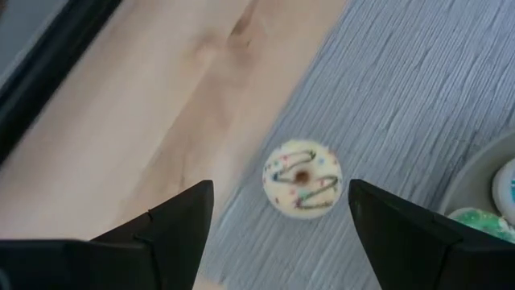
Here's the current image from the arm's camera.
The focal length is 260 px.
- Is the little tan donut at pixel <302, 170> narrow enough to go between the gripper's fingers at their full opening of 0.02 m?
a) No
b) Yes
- a
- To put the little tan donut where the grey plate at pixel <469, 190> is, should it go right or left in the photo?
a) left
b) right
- b
